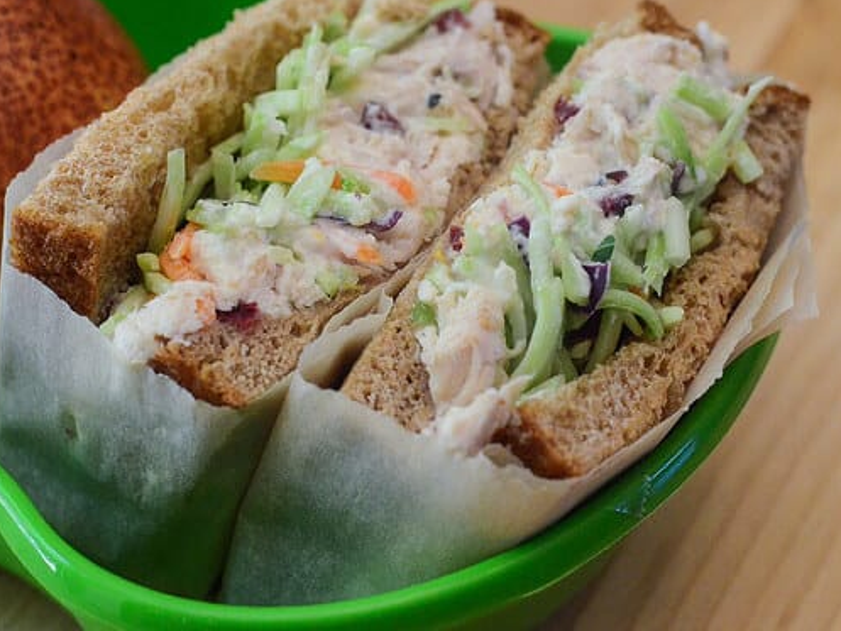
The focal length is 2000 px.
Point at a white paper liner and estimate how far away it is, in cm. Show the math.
Pixel: (425, 489)
Edges: (227, 565), (811, 291)
Size in pixels = sqrt((811 - 227)^2 + (565 - 291)^2) = 645 px
True size ≈ 10.8 cm
Distance from the camera = focal length * true size / size in pixels = 2000 * 10.8 / 645 = 33.5 cm
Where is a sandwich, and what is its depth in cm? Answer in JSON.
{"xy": [234, 246], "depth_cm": 35.1}
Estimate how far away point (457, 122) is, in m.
0.389
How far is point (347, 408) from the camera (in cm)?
32.8
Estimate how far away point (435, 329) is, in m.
0.343
